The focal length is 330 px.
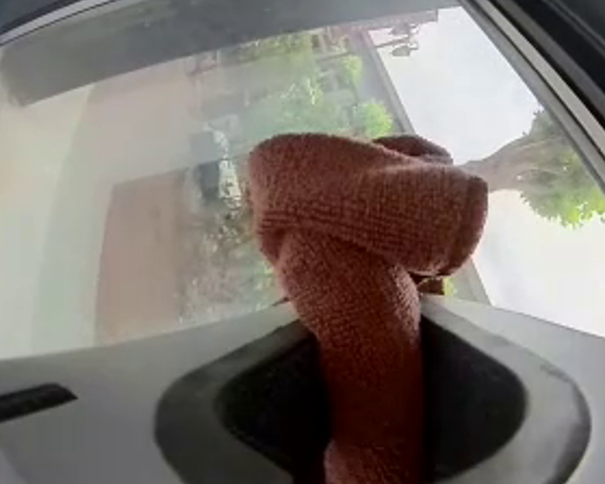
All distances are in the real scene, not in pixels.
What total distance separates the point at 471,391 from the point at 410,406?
20mm

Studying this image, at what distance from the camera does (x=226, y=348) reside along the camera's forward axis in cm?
8.5

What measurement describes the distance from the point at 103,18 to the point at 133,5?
1.66 inches

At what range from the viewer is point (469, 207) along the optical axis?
0.259 feet

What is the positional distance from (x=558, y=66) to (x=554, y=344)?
187mm

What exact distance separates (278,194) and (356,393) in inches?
2.25

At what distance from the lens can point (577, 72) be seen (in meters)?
0.13

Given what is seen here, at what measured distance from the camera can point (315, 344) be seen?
0.09 meters

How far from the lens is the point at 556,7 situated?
0.482ft

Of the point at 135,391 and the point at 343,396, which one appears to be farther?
the point at 343,396

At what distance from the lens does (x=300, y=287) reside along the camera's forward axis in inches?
3.50

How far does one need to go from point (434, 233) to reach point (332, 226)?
0.085 ft

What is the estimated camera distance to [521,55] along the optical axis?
175 millimetres

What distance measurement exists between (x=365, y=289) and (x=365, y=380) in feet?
0.08

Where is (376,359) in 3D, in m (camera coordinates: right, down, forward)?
(0.018, 0.031, 0.086)

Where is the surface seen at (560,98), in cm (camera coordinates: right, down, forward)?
(16.5, -8.2, 15.4)

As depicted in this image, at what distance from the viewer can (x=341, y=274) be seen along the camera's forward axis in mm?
84

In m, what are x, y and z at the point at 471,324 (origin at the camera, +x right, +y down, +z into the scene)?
(0.043, 0.024, 0.082)

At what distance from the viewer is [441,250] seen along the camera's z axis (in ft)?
0.27
